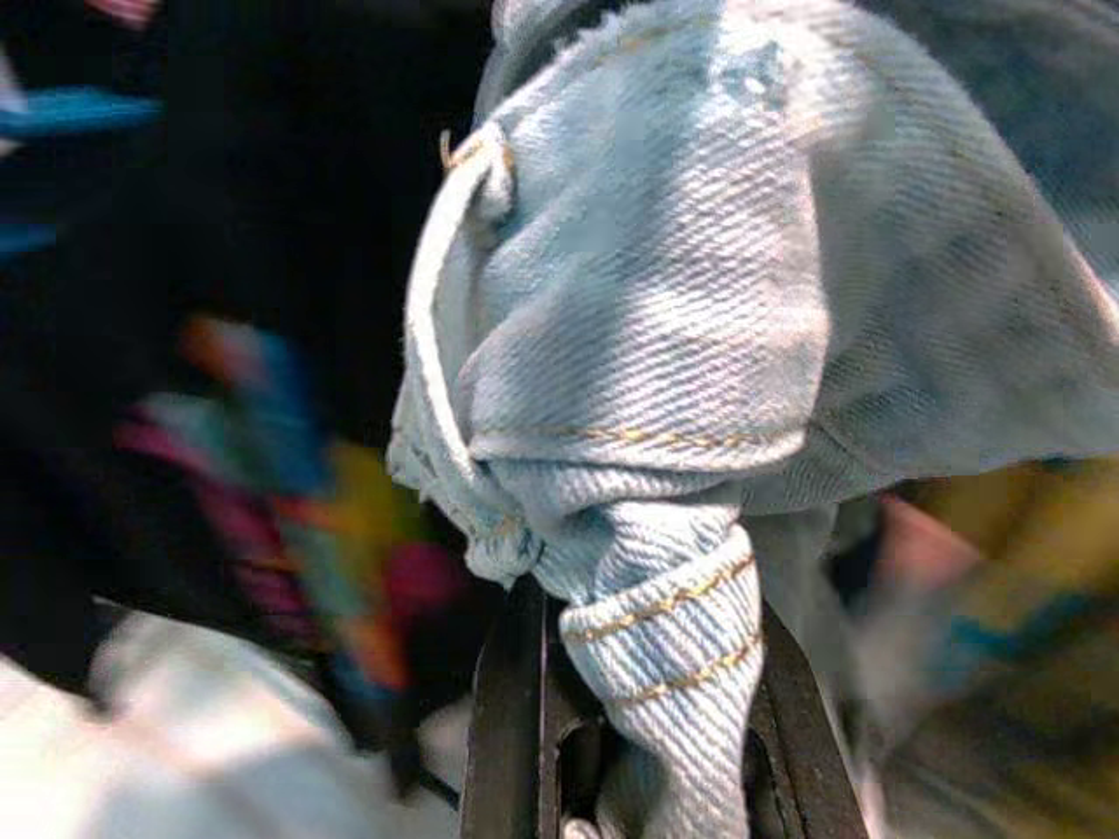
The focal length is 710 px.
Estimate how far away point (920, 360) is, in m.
0.082
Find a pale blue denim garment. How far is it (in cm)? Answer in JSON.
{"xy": [700, 350], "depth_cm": 6.1}
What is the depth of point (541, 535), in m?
0.071
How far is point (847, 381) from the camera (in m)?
0.088
